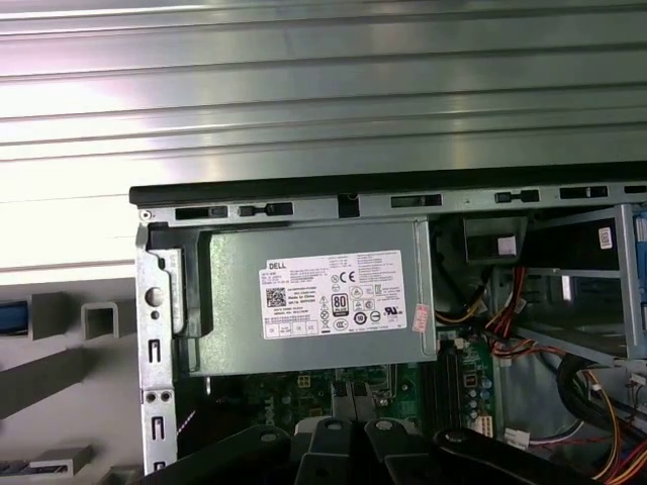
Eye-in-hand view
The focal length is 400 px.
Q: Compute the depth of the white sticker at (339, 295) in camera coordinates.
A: 21.6 cm
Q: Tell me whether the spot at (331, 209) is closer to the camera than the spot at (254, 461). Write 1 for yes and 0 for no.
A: 0
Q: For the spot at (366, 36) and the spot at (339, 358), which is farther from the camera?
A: the spot at (366, 36)
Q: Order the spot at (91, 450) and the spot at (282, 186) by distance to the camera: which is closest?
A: the spot at (282, 186)
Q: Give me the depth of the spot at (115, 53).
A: 37.7 cm
